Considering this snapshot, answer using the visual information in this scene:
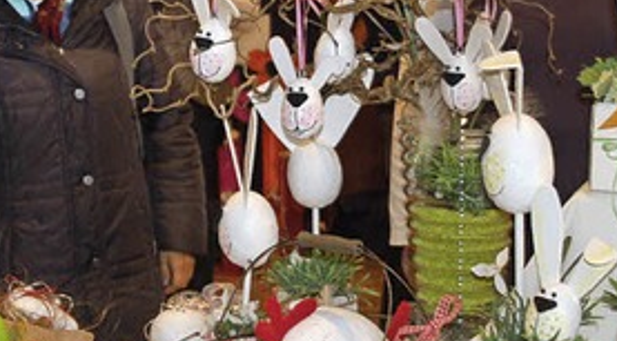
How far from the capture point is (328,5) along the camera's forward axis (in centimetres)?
160

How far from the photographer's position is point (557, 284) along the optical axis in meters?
1.36

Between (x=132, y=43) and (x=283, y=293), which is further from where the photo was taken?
(x=132, y=43)

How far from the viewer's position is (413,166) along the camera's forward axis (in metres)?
1.71

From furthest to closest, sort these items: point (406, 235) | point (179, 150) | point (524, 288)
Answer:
point (179, 150) → point (406, 235) → point (524, 288)

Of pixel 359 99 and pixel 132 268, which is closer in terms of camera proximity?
pixel 359 99

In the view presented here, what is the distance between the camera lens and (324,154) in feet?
5.40

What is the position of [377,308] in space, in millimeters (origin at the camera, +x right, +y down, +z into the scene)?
(97, 195, 1788)

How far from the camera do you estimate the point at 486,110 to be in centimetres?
186

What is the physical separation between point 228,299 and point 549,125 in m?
0.74

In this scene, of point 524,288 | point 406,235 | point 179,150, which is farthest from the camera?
point 179,150

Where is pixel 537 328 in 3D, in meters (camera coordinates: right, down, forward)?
(0.25, 0.17, 1.36)

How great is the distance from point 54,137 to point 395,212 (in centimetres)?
57

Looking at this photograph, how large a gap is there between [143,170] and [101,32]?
0.27 m

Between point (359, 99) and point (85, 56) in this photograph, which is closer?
point (359, 99)

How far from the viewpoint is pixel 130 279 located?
214 centimetres

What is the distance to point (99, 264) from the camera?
2.10 meters

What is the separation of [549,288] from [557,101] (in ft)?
2.69

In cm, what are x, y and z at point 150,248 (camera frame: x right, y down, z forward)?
(-27, 13, 218)

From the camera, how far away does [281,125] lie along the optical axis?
162 centimetres

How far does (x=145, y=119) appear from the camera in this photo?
2.29 m

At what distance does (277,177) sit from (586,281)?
2.21 m

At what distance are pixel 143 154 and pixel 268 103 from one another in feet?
2.27
